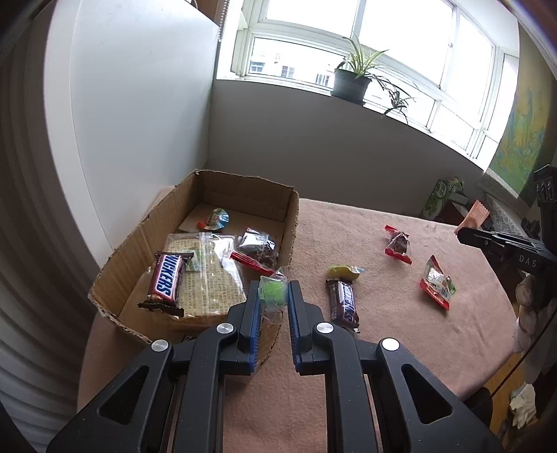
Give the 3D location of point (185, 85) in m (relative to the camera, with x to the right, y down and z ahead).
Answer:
(-0.205, -0.332, 0.376)

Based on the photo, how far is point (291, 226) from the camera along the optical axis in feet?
0.892

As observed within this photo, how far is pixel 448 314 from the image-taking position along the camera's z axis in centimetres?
24.7

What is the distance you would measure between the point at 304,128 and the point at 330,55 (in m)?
0.953

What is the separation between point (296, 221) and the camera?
9.98 inches

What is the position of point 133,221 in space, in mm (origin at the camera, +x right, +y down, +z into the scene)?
(-221, -16, 283)

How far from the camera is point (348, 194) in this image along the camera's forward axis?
915 millimetres

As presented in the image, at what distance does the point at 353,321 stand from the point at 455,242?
1.457ft

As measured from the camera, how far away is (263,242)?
0.247 meters

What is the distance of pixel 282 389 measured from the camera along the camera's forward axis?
0.529 ft

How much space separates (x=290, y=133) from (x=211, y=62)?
0.386 meters

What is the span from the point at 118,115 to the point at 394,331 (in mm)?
446

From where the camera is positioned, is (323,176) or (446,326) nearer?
(446,326)

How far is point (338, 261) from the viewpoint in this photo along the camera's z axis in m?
0.306

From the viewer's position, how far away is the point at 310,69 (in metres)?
1.152

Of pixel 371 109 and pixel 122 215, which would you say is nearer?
pixel 122 215

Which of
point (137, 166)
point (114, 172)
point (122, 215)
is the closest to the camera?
point (114, 172)

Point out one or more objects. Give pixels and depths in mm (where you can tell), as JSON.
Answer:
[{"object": "green carton", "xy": [440, 197], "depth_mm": 845}, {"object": "potted plant", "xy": [352, 82], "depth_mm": 601}, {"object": "clear wrapper", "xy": [273, 294]}, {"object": "cracker pack", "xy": [209, 275], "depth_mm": 198}, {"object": "cardboard box", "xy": [139, 240], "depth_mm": 208}, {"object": "white cabinet", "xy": [139, 105], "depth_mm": 227}]
